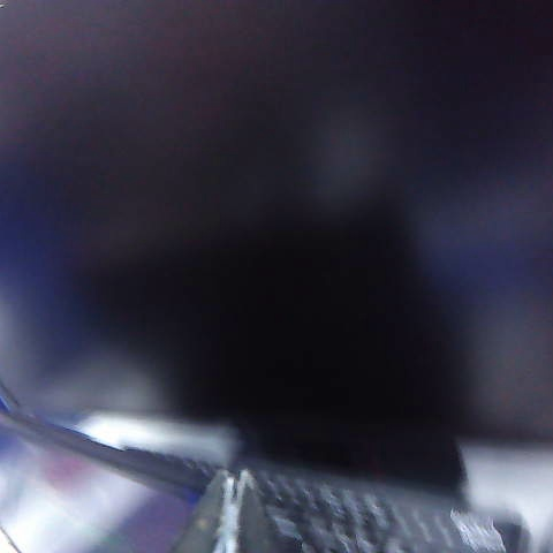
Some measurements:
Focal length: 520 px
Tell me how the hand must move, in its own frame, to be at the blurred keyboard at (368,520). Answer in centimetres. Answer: Right: 7.1 centimeters; down: 29.2 centimeters; forward: 18.6 centimeters
